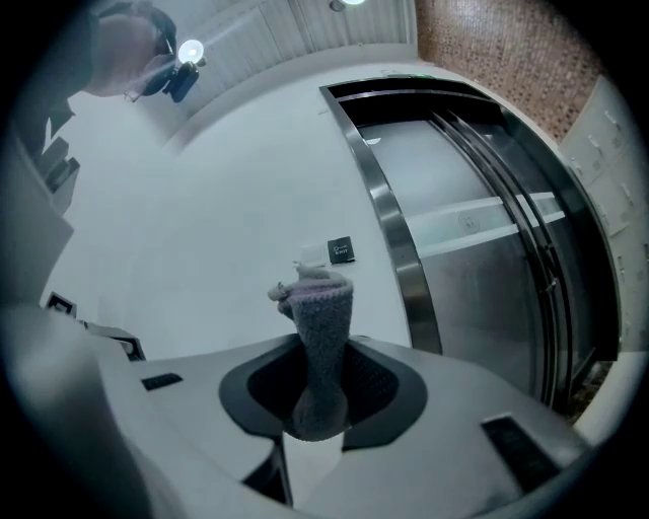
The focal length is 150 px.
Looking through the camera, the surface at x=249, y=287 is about 501 millimeters away.
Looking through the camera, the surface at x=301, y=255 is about 491 millimeters away.
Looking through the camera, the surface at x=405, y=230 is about 446 millimeters away.
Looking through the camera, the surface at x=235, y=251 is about 569 millimeters away.
